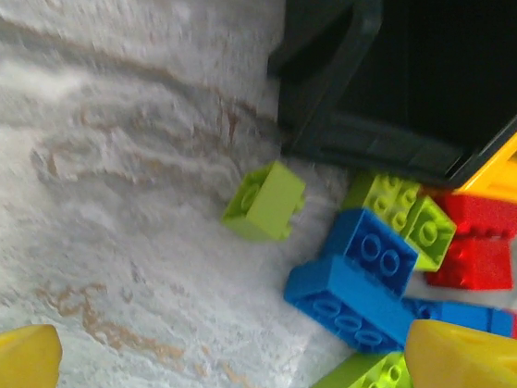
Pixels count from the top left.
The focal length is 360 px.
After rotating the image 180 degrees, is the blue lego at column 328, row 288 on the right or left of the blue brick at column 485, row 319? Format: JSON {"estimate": "right"}
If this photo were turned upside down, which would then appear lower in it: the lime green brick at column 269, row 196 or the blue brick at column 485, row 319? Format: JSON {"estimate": "the lime green brick"}
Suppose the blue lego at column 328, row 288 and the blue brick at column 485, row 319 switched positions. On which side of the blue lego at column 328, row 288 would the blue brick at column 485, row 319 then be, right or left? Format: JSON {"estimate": "left"}
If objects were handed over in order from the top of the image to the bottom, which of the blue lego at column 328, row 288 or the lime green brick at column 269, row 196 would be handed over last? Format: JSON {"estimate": "the blue lego"}
